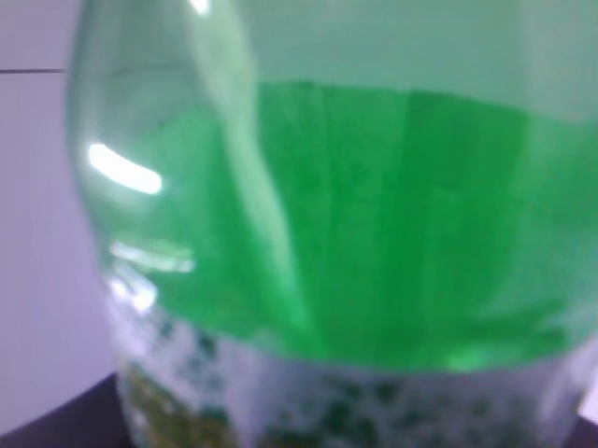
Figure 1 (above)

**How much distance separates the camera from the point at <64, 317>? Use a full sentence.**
Along the camera's viewing axis, the point at <64, 317> is 16.9 inches out.

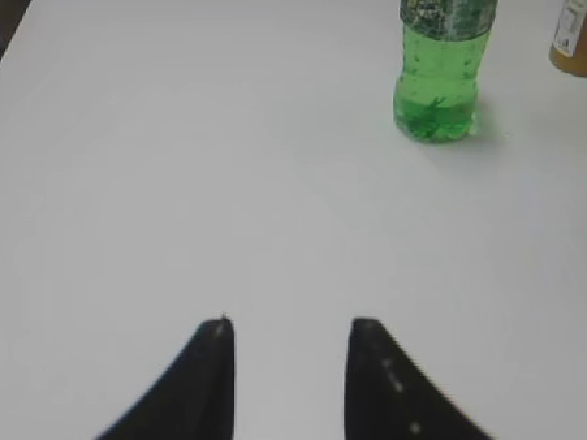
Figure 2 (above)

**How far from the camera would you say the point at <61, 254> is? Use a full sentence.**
In this image, the depth of the point at <61, 254> is roughly 16.1 inches.

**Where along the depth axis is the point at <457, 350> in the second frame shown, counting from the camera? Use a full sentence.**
In camera coordinates, the point at <457, 350> in the second frame shown has a depth of 14.4 inches.

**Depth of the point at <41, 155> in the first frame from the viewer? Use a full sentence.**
Measured from the camera, the point at <41, 155> in the first frame is 15.0 inches away.

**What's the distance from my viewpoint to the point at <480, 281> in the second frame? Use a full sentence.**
The distance between the lens and the point at <480, 281> in the second frame is 15.6 inches.

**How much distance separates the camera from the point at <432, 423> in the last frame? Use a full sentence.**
The z-distance from the camera to the point at <432, 423> in the last frame is 3.3 inches.

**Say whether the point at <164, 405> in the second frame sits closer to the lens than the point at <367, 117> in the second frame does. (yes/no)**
yes

